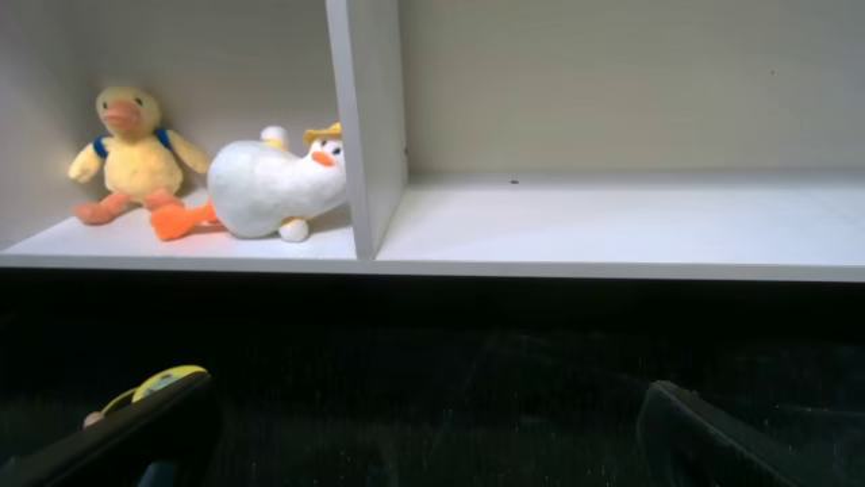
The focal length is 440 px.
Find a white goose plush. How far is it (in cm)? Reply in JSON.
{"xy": [275, 188], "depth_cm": 32.7}
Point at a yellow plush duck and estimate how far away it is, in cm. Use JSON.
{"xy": [137, 150], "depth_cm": 39.6}
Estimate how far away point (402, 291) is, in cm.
44.3
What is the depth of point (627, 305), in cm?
40.0
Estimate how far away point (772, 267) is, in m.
0.297
